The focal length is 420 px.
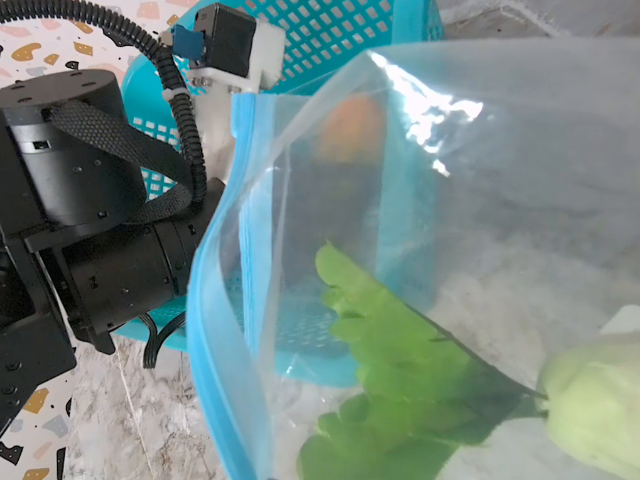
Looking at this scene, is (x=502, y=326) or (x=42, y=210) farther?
(x=502, y=326)

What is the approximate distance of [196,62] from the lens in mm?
225

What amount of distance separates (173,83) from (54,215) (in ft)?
0.25

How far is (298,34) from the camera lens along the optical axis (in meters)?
0.35

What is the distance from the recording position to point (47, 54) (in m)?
0.58

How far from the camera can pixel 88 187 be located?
171 mm

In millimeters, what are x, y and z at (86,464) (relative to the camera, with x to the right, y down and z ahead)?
(-355, 319, 578)

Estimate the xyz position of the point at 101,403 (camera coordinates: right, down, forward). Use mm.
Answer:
(-326, 228, 576)

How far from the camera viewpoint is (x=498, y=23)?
0.954ft

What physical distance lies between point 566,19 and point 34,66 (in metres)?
0.68

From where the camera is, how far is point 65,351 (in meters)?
0.18

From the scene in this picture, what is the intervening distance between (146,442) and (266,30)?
1.499 feet

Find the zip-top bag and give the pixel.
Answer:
[578,183]

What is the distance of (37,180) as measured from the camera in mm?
163

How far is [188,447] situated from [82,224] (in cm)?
32.6

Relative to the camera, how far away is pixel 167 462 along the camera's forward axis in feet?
1.45

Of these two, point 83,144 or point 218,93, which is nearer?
point 83,144

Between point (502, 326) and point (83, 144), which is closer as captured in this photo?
point (83, 144)
